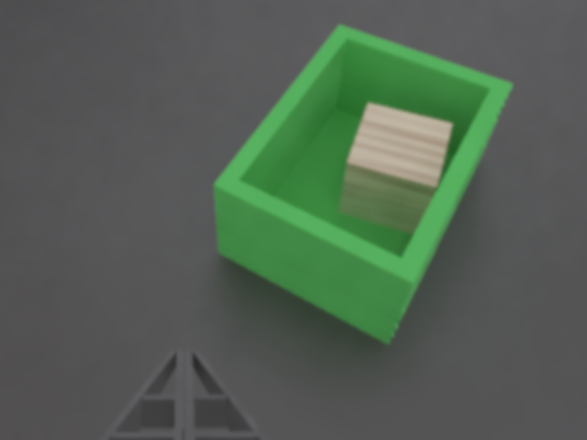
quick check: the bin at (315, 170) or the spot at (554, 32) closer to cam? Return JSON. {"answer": "bin at (315, 170)"}
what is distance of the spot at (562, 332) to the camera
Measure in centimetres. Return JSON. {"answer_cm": 29}
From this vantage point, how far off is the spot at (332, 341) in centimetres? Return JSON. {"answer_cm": 28}
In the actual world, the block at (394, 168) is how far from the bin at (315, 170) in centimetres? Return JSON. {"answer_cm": 5}
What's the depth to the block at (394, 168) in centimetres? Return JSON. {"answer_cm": 28}
